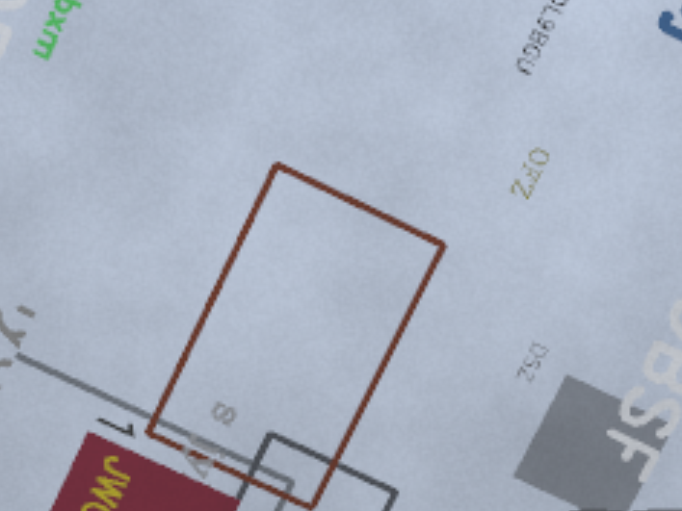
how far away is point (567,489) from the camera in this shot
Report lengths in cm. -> approx. 21.8 centimetres
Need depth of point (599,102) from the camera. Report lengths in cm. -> approx. 20.2 centimetres
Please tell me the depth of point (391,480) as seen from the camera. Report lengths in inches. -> approx. 8.7 inches
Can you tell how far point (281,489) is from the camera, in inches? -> approx. 8.8 inches
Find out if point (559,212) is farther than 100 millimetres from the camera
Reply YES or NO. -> YES
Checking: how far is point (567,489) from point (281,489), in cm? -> approx. 5.0 centimetres
